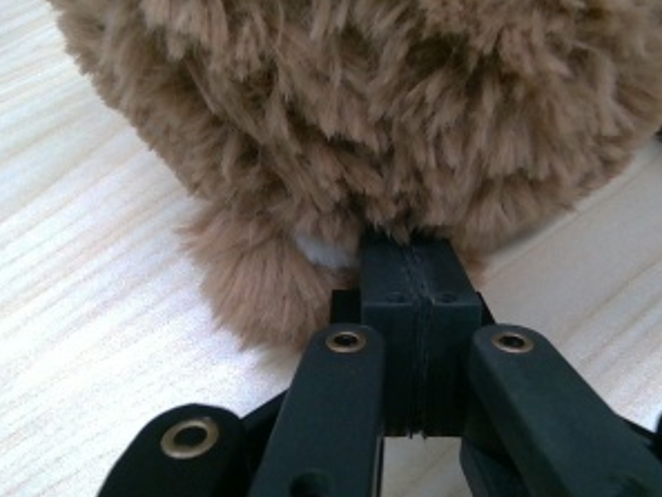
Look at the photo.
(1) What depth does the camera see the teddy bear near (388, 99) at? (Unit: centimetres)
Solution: 7.0 cm, roughly.
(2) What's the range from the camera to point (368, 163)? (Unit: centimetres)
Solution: Approximately 8.0 cm.
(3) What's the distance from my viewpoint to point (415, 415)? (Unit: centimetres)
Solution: Maybe 7.6 cm.
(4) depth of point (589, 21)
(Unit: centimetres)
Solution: Somewhere near 6.4 cm.
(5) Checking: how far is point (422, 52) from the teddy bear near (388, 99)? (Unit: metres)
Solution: It comes to 0.008 m.
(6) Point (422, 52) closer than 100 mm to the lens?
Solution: Yes.
